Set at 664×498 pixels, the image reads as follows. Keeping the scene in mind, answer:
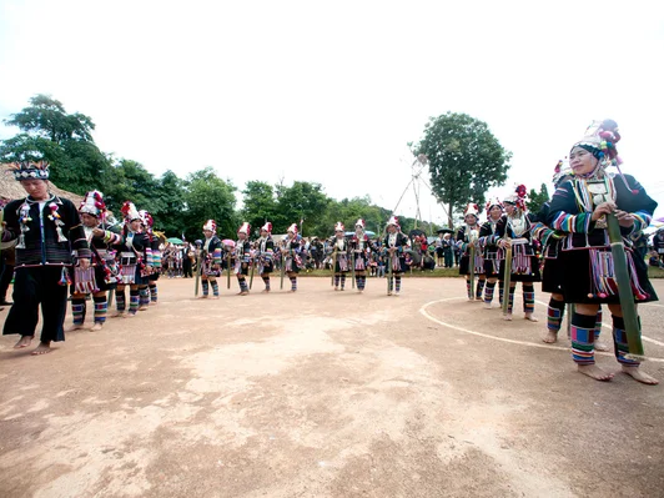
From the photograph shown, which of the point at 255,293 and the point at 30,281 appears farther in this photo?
the point at 255,293

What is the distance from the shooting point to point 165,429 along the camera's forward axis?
210 cm

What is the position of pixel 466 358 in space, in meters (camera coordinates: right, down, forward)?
(1.48, 1.23, 3.63)

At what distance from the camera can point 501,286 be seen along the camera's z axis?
703cm

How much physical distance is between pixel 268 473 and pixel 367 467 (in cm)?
53

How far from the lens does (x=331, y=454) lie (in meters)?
1.86

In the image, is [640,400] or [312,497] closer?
[312,497]

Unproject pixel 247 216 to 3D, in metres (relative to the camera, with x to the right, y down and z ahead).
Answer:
(-12.50, -4.75, 46.59)

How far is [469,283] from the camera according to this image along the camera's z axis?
8.30m

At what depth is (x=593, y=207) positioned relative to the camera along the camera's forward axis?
3272mm

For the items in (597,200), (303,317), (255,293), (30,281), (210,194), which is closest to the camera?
(597,200)

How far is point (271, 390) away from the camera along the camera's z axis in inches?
108

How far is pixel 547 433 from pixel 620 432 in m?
0.49

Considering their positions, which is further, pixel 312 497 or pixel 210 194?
pixel 210 194

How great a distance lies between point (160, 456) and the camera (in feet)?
5.97

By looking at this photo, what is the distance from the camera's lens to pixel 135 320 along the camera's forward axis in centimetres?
604

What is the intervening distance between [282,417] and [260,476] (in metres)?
0.61

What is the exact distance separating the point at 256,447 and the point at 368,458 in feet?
2.20

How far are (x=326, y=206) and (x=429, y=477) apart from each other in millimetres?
46286

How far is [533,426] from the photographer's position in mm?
2206

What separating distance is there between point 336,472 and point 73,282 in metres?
5.31

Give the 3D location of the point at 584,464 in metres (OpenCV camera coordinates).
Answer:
(1.38, 1.18, 1.81)

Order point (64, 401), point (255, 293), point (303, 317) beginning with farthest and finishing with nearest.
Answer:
1. point (255, 293)
2. point (303, 317)
3. point (64, 401)
